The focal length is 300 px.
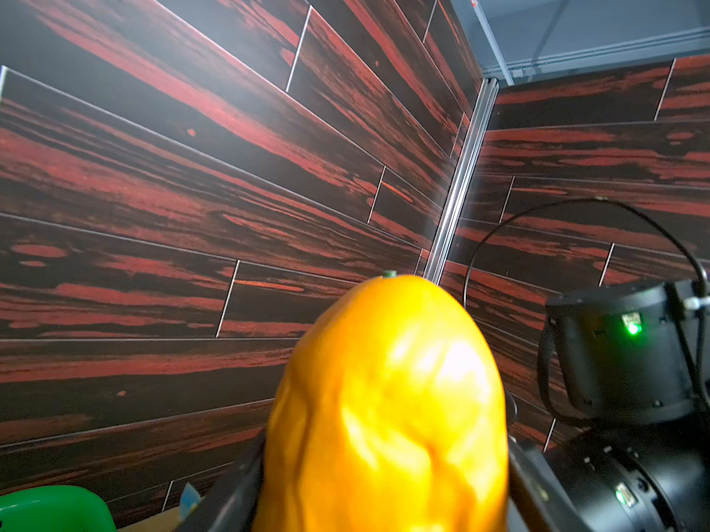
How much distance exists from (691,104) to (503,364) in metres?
0.56

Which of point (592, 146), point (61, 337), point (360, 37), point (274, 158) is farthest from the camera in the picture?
point (592, 146)

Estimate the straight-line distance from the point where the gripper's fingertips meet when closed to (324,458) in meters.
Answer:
0.04

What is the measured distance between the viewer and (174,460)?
44.4 centimetres

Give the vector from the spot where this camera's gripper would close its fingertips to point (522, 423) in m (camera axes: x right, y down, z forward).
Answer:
(0.334, 0.247, 0.485)

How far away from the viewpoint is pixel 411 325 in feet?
0.24

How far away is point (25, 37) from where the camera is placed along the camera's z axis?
0.26 metres

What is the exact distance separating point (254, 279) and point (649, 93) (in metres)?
0.78

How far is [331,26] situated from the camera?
1.417 ft

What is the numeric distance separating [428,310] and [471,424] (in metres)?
0.03

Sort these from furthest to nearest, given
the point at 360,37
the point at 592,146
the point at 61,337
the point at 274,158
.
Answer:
the point at 592,146
the point at 360,37
the point at 274,158
the point at 61,337

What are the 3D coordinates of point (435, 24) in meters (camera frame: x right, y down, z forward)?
(0.157, -0.442, 0.576)

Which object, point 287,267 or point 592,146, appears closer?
point 287,267

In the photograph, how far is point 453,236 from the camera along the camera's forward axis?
759 mm

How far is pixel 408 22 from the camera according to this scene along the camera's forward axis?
1.725 feet

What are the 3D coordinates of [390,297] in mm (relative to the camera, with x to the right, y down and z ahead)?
(10, 8, 80)

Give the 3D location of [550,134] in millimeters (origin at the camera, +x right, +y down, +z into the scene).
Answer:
(439, -277, 643)

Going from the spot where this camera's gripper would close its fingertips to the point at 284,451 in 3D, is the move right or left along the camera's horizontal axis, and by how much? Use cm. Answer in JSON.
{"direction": "left", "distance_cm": 2.2}

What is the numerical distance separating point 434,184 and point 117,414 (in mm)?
688

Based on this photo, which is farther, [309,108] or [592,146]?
[592,146]

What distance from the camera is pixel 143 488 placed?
0.43 metres

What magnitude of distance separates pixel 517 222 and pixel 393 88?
384 mm

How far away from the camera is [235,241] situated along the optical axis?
0.42 meters

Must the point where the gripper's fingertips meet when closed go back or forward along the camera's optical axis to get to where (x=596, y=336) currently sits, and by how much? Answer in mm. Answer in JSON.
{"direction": "forward", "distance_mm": 48}

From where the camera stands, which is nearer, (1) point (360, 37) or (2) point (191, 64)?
(2) point (191, 64)

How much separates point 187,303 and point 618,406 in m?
0.43

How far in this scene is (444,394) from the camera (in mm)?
68
